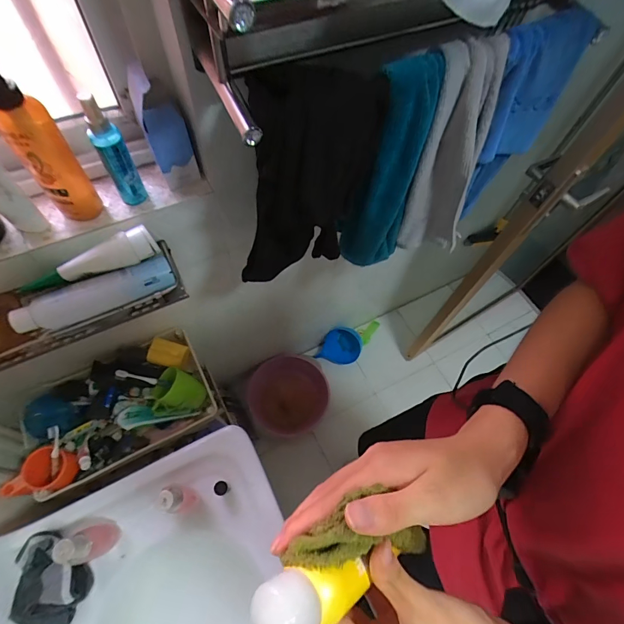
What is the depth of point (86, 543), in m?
0.55
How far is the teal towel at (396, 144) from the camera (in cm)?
61.7
